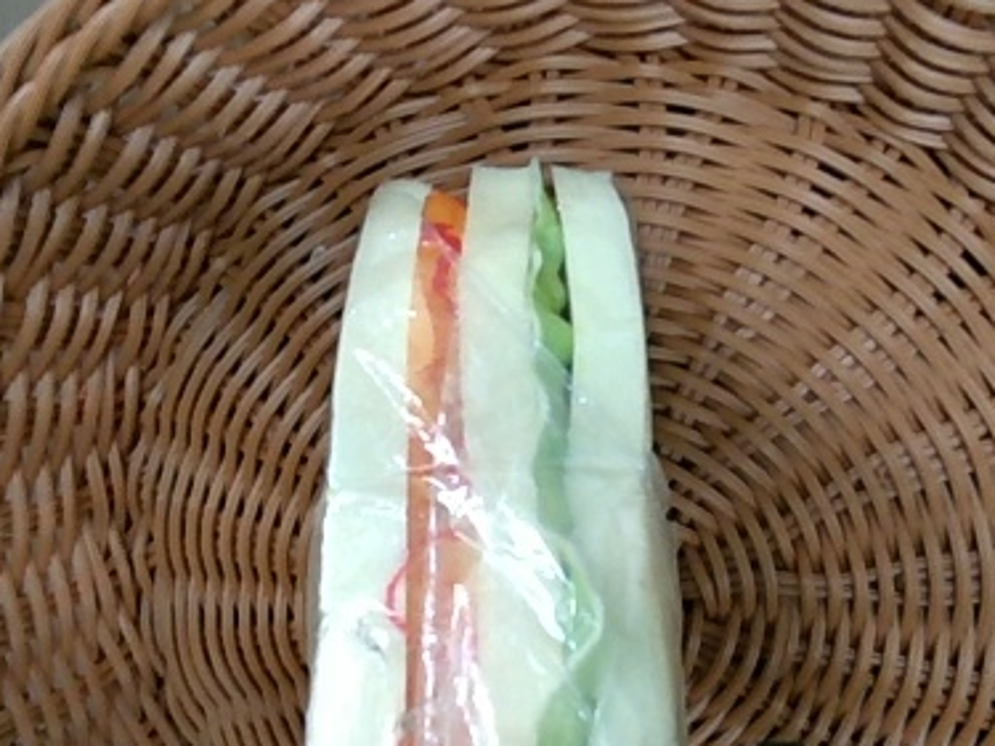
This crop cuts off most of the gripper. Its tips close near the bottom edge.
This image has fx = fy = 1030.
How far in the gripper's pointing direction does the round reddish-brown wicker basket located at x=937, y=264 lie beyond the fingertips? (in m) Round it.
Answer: approximately 0.05 m
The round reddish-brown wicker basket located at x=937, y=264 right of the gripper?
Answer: yes
